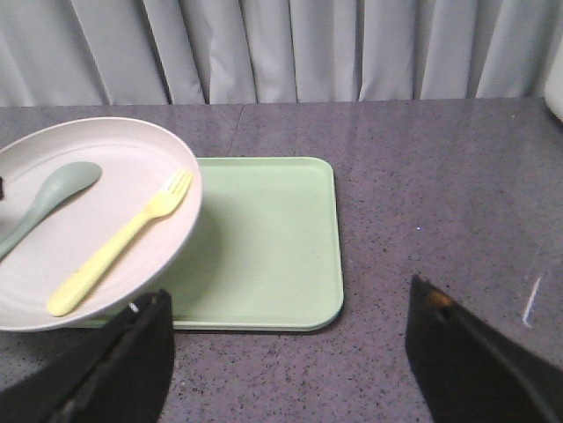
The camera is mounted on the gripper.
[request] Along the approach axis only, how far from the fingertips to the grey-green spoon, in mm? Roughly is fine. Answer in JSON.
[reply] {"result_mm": 313}
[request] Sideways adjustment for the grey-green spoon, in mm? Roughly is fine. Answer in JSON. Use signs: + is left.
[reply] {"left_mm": 207}
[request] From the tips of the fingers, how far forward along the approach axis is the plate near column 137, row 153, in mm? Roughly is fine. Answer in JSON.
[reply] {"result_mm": 333}
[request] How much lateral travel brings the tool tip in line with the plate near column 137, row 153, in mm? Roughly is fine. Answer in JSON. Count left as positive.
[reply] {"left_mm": 149}
